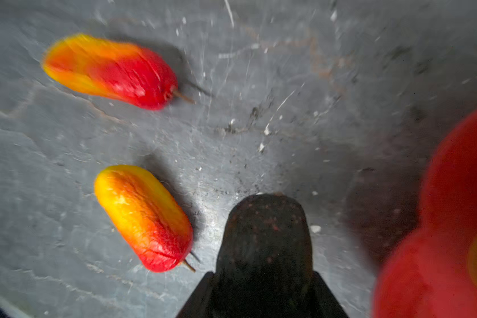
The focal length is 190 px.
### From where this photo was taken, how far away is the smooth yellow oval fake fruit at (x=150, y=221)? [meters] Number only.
0.127

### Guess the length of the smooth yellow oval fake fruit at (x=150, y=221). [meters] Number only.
0.075

